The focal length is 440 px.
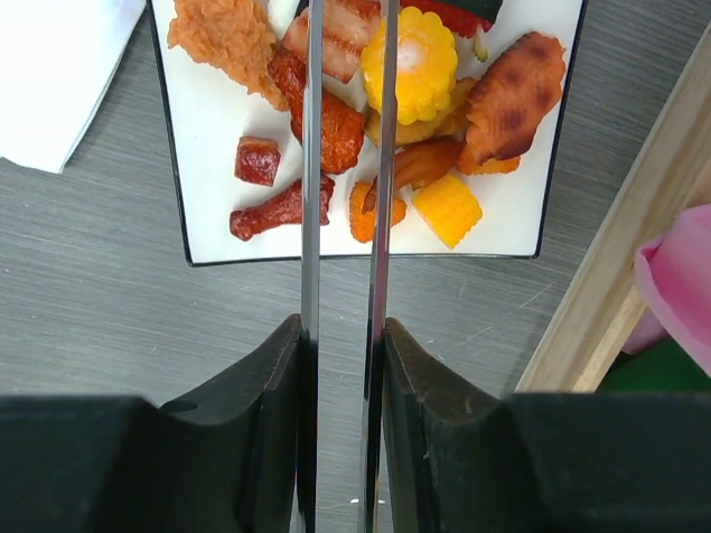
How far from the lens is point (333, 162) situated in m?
0.23

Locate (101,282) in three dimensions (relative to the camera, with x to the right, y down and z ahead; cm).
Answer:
(-16.6, 1.1, 28.4)

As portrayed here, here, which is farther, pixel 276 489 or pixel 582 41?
pixel 582 41

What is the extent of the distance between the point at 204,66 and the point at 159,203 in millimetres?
87

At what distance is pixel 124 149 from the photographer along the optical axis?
0.818 ft

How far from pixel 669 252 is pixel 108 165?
1.020 feet

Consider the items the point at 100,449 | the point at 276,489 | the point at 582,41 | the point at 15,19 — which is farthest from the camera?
the point at 582,41

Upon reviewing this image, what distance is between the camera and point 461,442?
48mm

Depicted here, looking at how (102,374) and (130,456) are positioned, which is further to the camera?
(102,374)

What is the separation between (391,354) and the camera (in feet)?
0.35

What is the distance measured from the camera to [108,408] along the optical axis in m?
0.03

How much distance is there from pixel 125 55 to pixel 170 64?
3.1 cm

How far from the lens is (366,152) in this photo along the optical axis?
0.25 meters

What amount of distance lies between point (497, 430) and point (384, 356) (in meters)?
0.07

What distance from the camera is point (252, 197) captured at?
25.0 cm

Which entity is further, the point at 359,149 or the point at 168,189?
the point at 168,189

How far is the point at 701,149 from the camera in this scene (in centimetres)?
23.2

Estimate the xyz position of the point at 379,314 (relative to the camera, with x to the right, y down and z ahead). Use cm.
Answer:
(0.7, 1.4, 12.6)

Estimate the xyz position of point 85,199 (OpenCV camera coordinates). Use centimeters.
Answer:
(-16.2, -4.0, 26.0)

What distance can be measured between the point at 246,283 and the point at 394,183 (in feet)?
0.41

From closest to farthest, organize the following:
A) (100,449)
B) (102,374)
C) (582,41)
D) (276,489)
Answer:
(100,449), (276,489), (582,41), (102,374)

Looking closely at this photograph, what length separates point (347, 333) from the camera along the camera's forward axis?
316 millimetres
